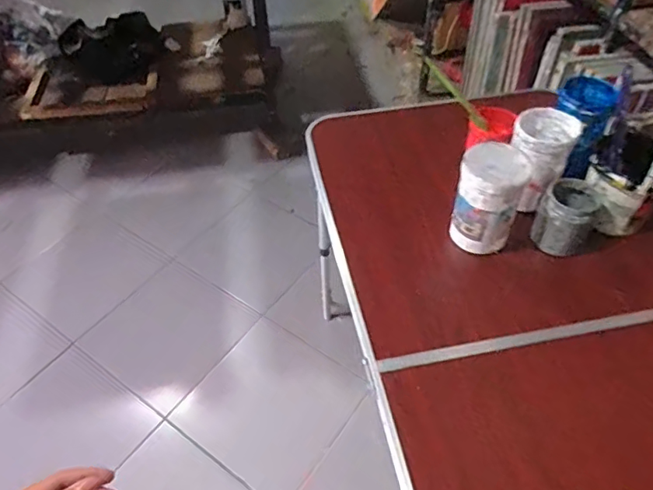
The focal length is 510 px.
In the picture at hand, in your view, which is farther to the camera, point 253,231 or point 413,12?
point 413,12

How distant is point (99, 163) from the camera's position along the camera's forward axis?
200.2cm

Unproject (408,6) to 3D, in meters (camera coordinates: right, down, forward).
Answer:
(0.347, -1.009, 2.165)

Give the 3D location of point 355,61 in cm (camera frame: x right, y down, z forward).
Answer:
(14.5, -91.4, 254.0)

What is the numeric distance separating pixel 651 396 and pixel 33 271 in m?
1.692

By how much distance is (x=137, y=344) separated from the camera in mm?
1567

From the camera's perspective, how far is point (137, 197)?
1.890m

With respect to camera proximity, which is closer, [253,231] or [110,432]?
[110,432]

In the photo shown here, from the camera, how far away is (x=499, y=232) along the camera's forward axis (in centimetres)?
78.1

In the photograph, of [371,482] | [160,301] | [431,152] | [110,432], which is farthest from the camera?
[160,301]

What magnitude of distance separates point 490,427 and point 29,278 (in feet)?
5.002

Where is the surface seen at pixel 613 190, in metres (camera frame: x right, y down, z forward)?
(0.442, -0.084, 0.786)

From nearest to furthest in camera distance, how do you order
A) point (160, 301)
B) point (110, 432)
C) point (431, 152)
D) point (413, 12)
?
point (431, 152), point (110, 432), point (160, 301), point (413, 12)

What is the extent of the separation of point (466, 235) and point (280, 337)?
856 millimetres

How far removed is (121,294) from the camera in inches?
63.96

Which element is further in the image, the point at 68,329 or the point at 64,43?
the point at 64,43

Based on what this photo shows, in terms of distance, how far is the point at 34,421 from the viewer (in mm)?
1397

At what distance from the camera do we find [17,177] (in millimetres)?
2035

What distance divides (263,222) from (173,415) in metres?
0.675

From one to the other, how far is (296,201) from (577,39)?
3.111ft

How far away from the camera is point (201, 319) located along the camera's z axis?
63.35 inches

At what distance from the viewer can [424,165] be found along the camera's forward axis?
99.6 cm

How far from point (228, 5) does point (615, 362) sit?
1.925 metres
